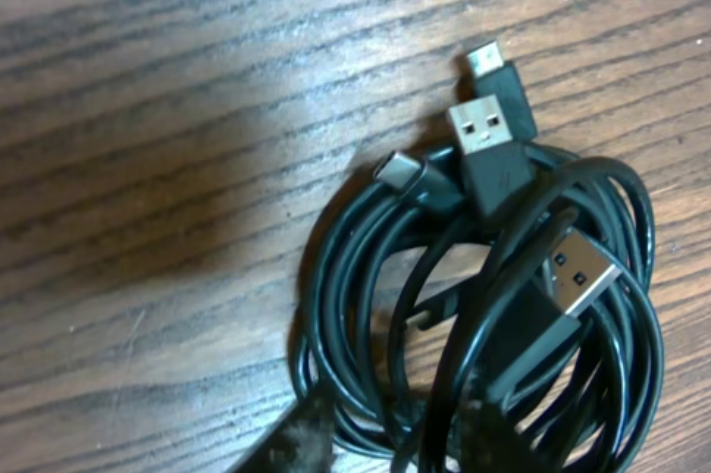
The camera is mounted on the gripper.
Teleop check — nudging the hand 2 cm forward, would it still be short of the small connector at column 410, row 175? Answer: yep
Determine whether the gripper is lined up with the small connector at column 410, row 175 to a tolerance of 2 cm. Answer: nope
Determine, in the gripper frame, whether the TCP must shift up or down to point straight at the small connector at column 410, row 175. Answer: up
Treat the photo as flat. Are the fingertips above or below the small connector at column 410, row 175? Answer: below
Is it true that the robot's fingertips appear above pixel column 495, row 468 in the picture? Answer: yep
